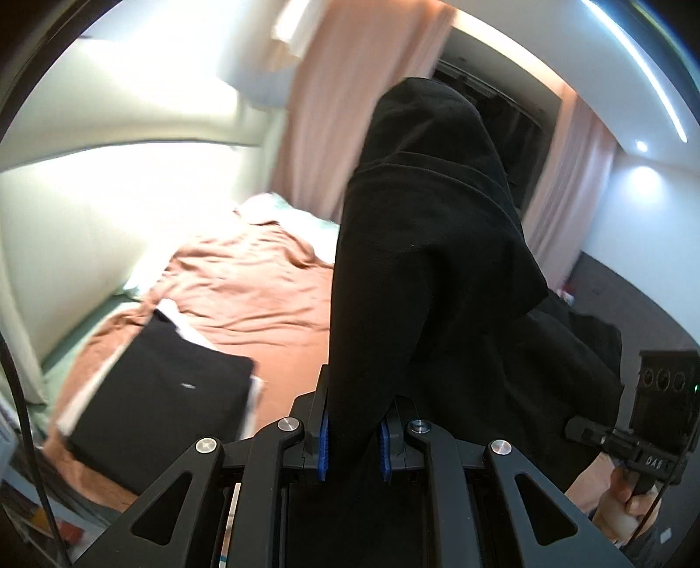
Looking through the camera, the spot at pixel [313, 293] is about eight hundred ninety-five millimetres away.
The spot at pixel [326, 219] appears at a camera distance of one thousand six hundred ninety millimetres.
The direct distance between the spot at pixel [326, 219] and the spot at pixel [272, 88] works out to nine hundred thirty-four millimetres.
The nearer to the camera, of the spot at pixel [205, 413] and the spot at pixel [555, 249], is the spot at pixel [205, 413].
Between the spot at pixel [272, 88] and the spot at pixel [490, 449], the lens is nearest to the spot at pixel [490, 449].
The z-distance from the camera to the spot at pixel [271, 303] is seven hundred twenty-five millimetres.
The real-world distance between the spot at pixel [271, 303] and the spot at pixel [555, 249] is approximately two thousand one hundred forty-two millimetres.
